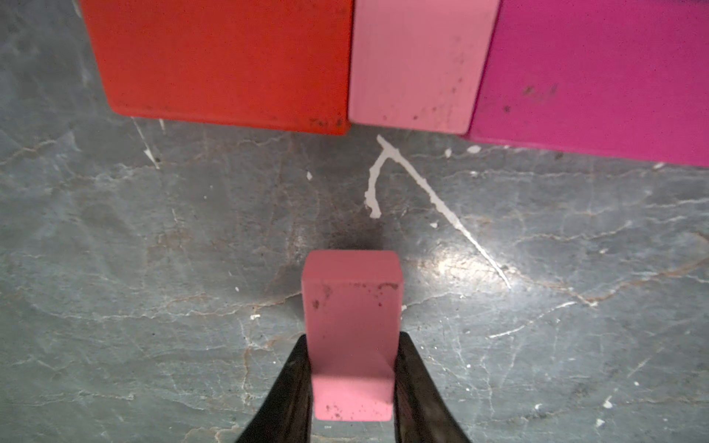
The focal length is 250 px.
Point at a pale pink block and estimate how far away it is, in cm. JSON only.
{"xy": [419, 42], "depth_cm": 5.1}
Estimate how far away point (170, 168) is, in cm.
8.2
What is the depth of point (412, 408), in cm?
6.1
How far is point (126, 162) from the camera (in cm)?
8.3
